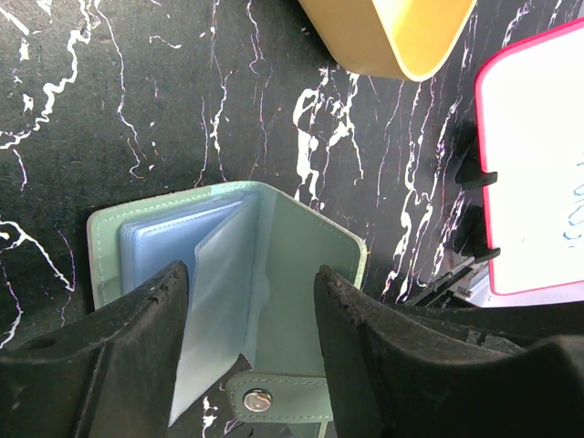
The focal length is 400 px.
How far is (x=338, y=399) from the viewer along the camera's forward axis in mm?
107

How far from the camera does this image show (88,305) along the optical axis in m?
0.15

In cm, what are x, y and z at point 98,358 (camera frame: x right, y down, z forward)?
(-3.3, 2.3, 6.3)

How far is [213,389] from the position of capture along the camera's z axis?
22.7 centimetres

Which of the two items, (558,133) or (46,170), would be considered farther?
(558,133)

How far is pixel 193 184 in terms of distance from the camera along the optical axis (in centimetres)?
17.0

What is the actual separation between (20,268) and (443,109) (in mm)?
320

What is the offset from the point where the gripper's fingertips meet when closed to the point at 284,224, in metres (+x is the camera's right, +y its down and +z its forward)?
(0.013, -0.017, 0.027)

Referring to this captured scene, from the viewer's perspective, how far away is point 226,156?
0.18 meters

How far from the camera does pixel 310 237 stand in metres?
0.16

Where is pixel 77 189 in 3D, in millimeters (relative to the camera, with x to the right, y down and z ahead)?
(-76, -11, 133)

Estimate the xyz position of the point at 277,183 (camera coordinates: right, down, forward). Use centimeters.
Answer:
(-0.8, -1.9, 21.2)

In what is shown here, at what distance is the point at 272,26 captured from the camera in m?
0.17

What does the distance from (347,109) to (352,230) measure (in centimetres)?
9.1

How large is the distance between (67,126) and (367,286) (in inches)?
10.74

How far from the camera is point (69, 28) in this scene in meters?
0.12

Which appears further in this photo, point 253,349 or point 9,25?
point 253,349

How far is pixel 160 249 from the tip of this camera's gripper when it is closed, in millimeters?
39

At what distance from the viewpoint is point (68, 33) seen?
116 millimetres

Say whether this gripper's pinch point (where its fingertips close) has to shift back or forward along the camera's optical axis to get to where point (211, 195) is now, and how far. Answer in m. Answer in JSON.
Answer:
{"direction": "forward", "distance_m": 0.027}

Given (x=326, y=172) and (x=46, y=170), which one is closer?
(x=46, y=170)

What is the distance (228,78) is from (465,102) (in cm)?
27.3

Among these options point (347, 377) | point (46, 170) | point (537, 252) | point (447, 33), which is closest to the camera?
point (347, 377)

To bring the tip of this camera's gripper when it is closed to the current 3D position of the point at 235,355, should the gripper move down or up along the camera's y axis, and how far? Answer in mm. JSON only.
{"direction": "down", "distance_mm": 58}

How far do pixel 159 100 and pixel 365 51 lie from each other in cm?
9.6

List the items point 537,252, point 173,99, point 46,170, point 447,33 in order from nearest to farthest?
point 46,170, point 173,99, point 447,33, point 537,252

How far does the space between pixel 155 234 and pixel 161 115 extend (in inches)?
1.84
